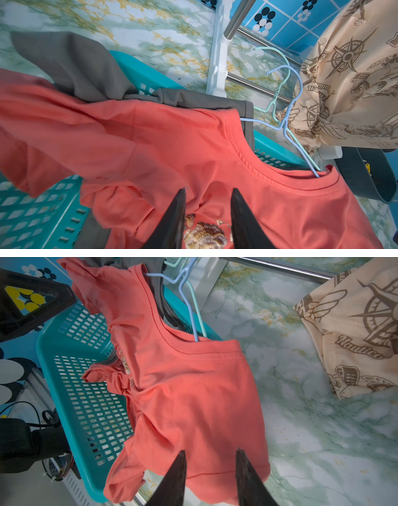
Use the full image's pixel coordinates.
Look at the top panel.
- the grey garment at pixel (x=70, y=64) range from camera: 11 cm
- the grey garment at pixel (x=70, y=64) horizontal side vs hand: Left
